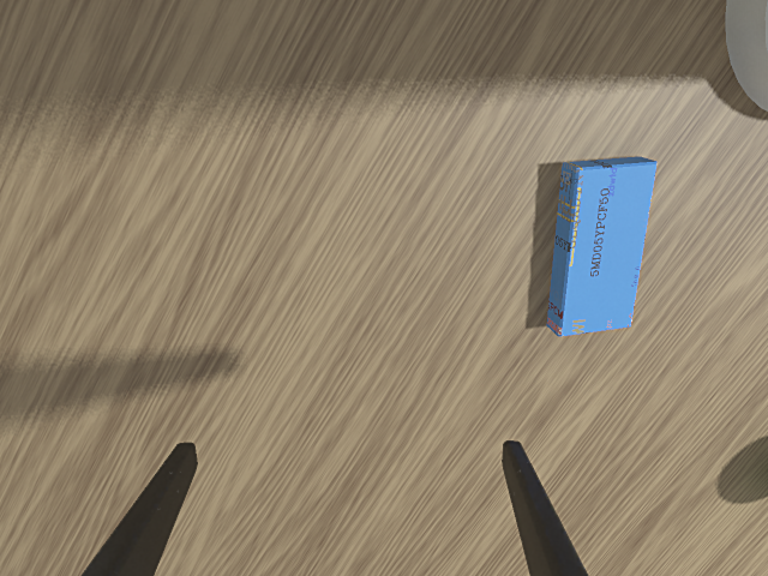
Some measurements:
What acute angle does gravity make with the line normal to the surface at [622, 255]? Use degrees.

0

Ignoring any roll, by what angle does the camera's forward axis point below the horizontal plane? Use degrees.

64

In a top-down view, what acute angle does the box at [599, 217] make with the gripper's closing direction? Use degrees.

89

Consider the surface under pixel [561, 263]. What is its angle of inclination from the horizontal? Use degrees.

88

